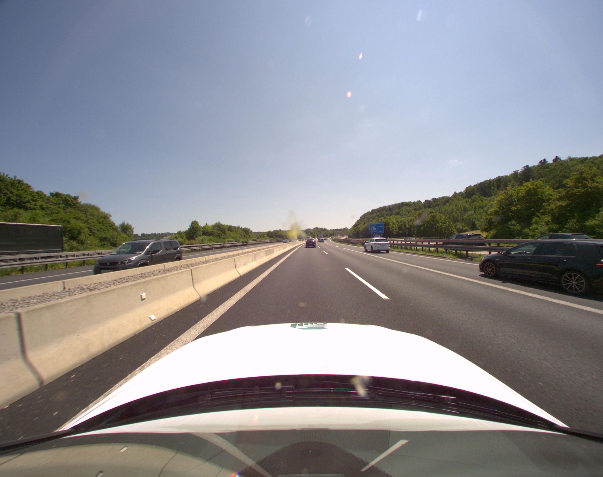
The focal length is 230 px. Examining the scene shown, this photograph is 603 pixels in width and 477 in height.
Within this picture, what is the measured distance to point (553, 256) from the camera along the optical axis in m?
6.45

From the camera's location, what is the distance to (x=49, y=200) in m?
44.8

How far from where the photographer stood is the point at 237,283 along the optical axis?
803 centimetres

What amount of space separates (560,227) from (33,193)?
77.2 metres

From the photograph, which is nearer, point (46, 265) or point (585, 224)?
point (46, 265)

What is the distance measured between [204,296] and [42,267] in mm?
21143

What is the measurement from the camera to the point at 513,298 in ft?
18.4

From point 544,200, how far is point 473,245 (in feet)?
83.1

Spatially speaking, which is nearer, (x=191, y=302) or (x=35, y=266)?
(x=191, y=302)

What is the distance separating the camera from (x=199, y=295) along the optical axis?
5975 mm

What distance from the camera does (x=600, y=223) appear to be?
22125 mm

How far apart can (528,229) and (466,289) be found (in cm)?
3361

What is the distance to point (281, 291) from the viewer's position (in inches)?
260

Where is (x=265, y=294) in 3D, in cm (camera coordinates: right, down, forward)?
(-113, 157, 634)

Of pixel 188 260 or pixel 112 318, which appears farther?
pixel 188 260

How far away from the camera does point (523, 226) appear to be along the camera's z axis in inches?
1213

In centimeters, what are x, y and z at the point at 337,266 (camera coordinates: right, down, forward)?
(176, 162, 1247)

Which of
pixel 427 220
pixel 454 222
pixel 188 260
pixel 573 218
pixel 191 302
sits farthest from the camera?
pixel 427 220

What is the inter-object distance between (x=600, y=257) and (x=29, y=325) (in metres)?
10.7

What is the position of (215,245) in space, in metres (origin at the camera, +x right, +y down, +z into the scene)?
(-18.30, 1.61, 45.59)

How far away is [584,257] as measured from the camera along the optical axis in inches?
225

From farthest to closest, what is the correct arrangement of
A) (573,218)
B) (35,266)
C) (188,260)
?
1. (573,218)
2. (35,266)
3. (188,260)

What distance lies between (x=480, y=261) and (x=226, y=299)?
15565 mm
